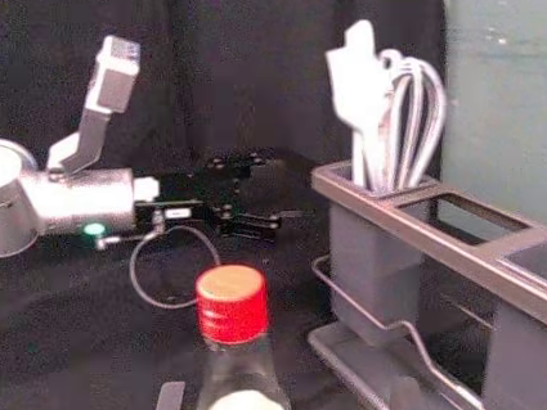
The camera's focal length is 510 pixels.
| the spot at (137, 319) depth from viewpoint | 48 centimetres. |
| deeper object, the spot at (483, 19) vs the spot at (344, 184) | The spot at (483, 19). |
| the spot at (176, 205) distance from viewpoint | 45 centimetres. |
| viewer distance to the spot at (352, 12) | 91 centimetres. |
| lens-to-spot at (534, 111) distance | 84 centimetres. |
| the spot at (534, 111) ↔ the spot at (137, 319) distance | 71 centimetres. |
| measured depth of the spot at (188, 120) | 89 centimetres. |
